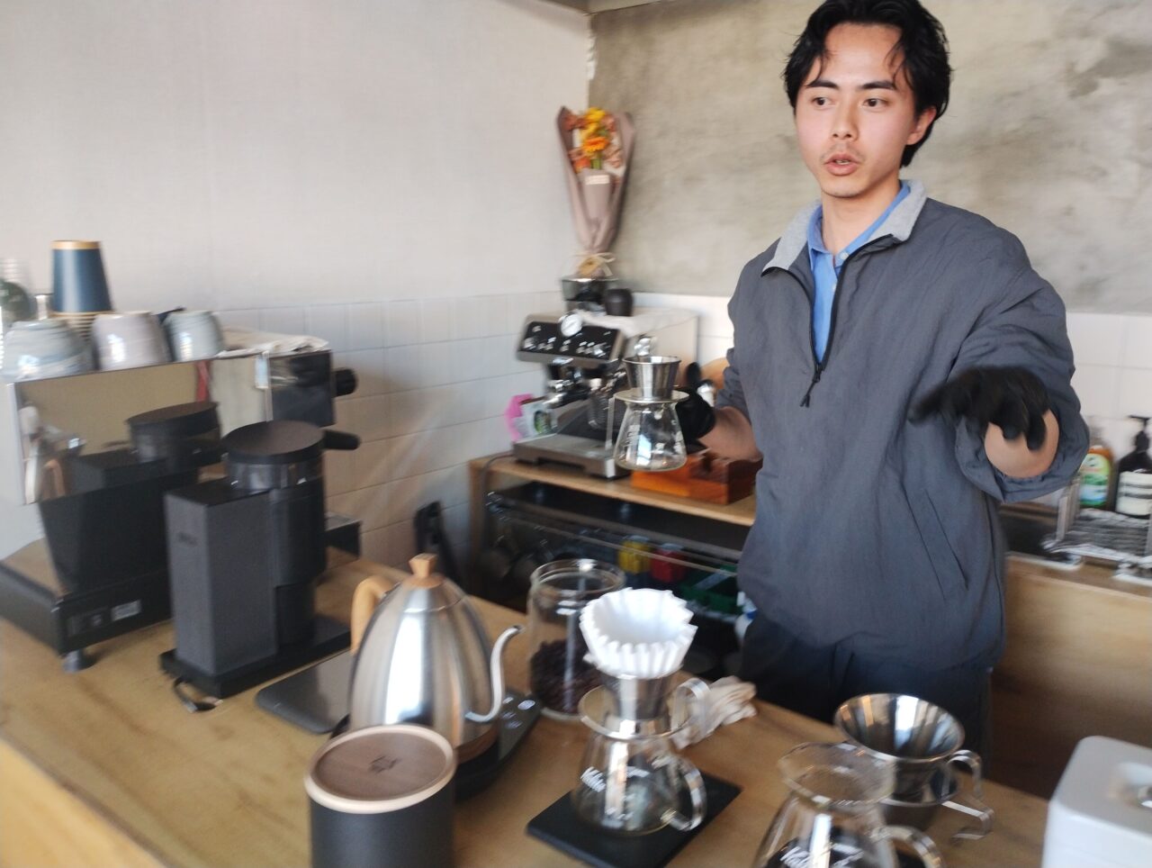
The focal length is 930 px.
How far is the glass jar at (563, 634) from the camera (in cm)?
111.9
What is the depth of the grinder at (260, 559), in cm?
122.0
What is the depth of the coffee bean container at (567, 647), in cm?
111.9
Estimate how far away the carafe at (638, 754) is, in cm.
87.4
